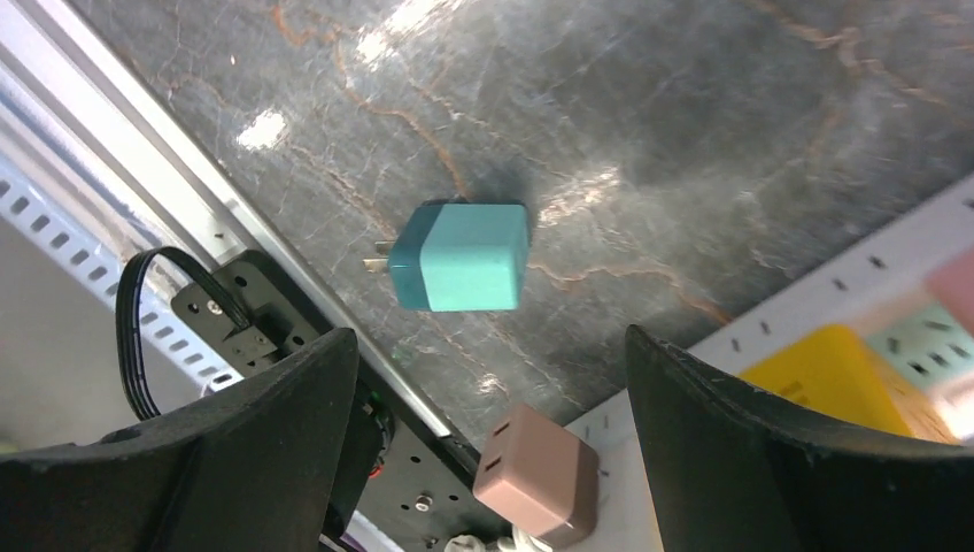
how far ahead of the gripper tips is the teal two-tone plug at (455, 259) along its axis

1.2 in along the approach axis.

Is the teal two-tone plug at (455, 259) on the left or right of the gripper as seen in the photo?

Left for the teal two-tone plug at (455, 259).

